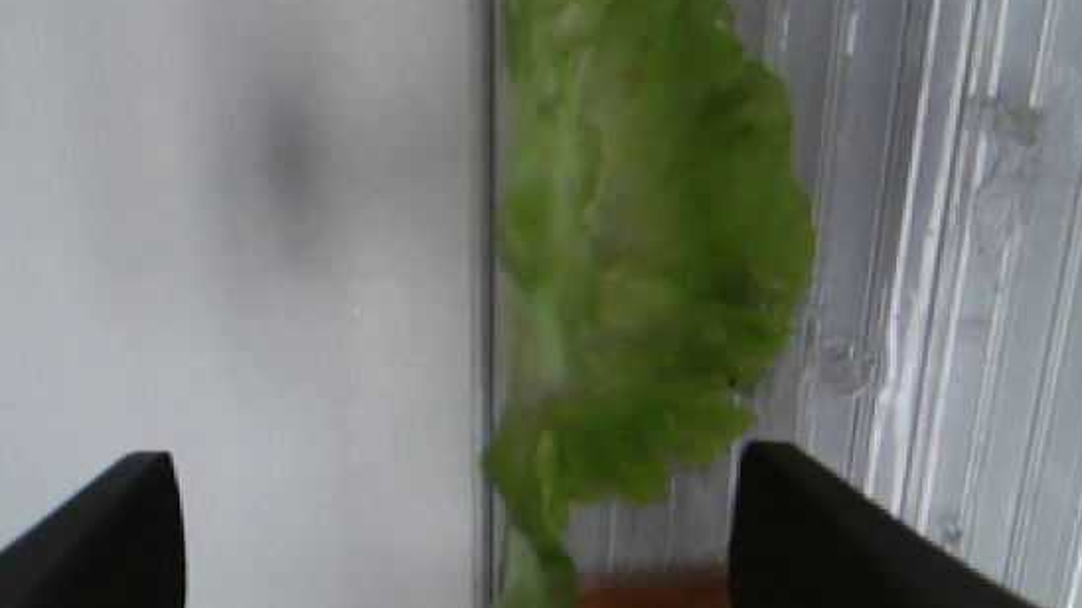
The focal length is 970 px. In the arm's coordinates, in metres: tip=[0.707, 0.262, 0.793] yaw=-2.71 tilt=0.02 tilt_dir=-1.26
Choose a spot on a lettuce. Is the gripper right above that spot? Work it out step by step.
Lettuce: pixel (646, 245)
Spot straight below the gripper: (448, 320)
Offset right in the picture ~ 0.034 m
Offset up in the picture ~ 0.017 m
Picture right, in the arm's axes = (cos(yaw), sin(yaw)) = (cos(-2.71), sin(-2.71)) = (-0.908, -0.418)
Picture up, in the arm's axes = (-sin(yaw), cos(yaw)) = (0.418, -0.908)
Move = offset right * picture right + offset up * picture up = 0.034 * (-0.908, -0.418) + 0.017 * (0.418, -0.908) = (-0.024, -0.030) m
Goal = tip + move = (0.707, 0.262) + (-0.024, -0.030) = (0.683, 0.232) m
Distance to move = sqrt((-0.024)**2 + (-0.030)**2) = 0.038 m
Lined up (within 0.02 m)? 0.038 >= 0.02, so no
